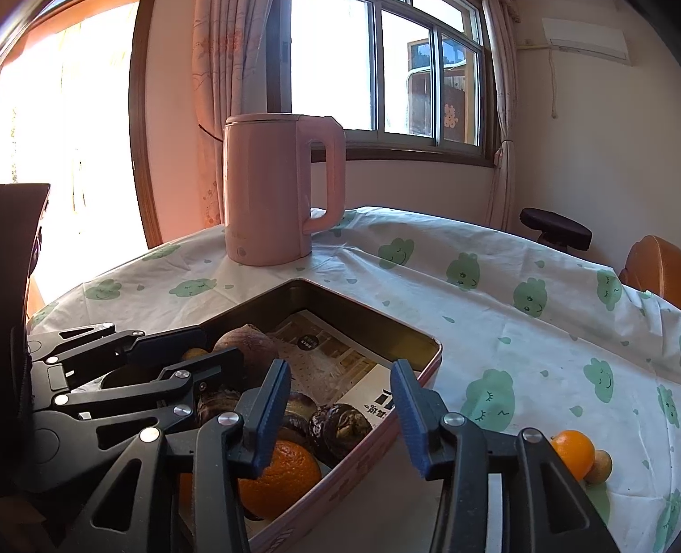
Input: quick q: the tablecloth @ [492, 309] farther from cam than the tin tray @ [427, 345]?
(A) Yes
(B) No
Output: (A)
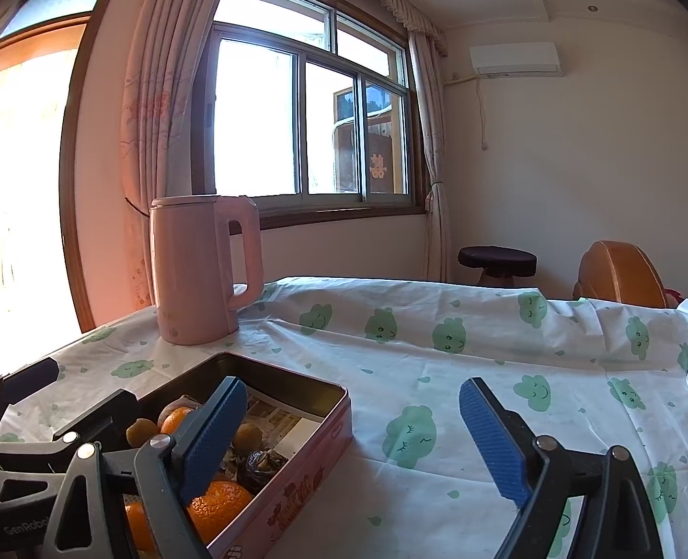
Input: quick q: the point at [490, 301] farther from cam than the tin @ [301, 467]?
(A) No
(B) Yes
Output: (B)
